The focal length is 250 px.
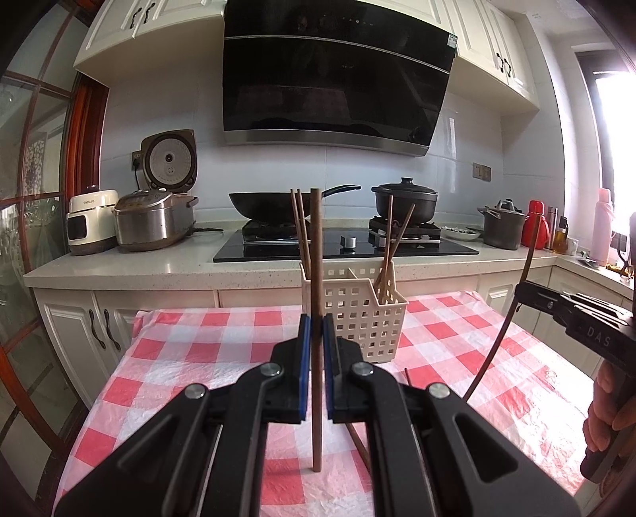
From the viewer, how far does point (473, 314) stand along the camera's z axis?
19.27 inches

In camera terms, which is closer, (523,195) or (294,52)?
(294,52)

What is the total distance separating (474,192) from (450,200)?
210mm

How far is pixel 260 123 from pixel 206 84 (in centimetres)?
38.9

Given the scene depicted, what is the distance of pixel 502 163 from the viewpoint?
1.19 metres

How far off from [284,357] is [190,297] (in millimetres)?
497

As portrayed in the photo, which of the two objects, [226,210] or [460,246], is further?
[226,210]

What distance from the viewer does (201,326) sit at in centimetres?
44.4

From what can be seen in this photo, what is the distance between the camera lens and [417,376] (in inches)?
12.53

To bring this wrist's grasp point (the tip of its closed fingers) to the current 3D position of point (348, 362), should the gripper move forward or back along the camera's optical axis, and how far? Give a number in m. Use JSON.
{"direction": "back", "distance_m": 0.050}

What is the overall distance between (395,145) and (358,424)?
1.05 m

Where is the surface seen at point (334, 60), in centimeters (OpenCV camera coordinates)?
(6.5, -72.8, 66.9)

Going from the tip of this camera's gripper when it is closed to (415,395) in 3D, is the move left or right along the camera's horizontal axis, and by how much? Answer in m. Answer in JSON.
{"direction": "right", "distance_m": 0.031}

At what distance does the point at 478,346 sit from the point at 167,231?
874mm

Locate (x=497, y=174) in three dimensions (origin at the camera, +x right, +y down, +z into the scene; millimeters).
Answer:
(1168, -562, 1200)

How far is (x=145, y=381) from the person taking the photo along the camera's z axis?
0.888ft

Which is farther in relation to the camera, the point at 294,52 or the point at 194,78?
the point at 194,78

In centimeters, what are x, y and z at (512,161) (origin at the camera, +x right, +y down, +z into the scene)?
(124.9, -64.2, 110.1)

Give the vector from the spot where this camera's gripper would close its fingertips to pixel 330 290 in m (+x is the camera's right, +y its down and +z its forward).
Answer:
(0.017, 0.001, 0.177)

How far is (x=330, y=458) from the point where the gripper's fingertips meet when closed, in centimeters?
18.4

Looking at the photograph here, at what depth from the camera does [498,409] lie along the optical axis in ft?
0.72

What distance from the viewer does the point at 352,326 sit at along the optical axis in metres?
0.33

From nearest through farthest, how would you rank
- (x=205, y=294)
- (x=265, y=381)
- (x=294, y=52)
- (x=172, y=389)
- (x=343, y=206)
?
(x=265, y=381)
(x=172, y=389)
(x=205, y=294)
(x=294, y=52)
(x=343, y=206)

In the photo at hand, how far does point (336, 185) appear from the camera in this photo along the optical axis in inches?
41.98

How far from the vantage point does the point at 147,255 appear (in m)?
0.60

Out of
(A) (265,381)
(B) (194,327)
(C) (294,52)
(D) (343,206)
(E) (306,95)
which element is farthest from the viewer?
(D) (343,206)

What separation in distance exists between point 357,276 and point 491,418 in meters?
0.30
